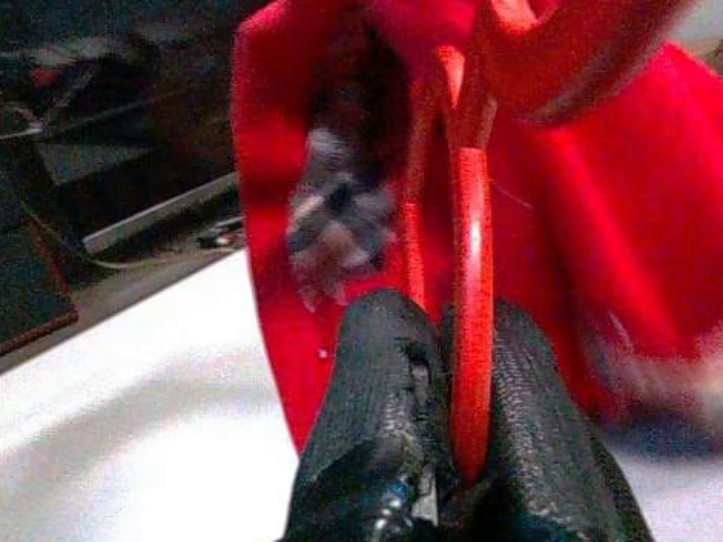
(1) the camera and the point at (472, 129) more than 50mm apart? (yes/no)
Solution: yes
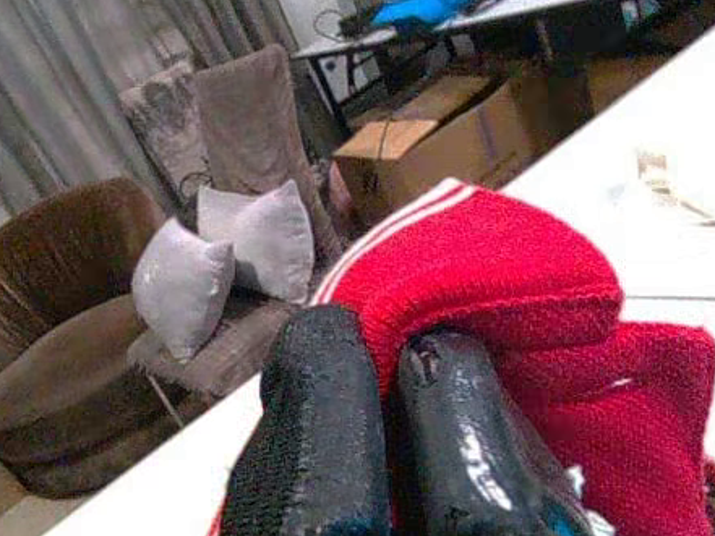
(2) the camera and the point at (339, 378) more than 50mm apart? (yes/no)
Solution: yes
